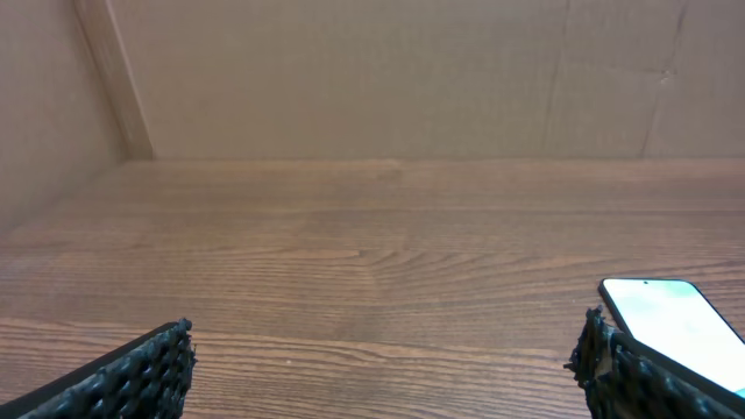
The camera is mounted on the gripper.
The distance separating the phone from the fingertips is 31.6 centimetres.
